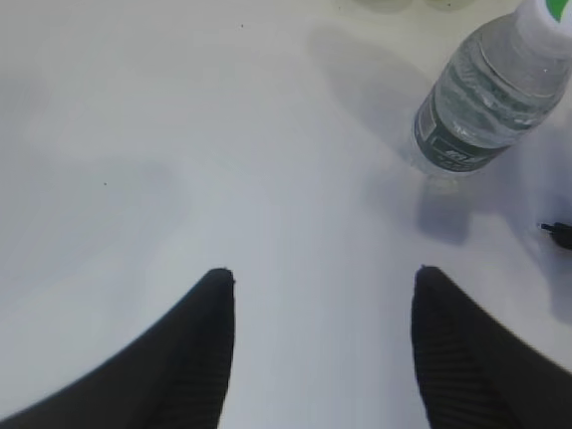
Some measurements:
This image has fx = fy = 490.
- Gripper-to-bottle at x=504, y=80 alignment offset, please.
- Right: 8.4cm, up: 3.2cm
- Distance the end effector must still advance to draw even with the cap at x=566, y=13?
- 9.9cm
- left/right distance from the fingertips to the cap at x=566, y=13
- Right: 9.3cm
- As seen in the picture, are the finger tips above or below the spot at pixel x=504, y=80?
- Below
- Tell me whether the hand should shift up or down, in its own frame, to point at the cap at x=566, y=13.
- Up
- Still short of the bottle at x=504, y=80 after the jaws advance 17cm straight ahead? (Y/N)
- N
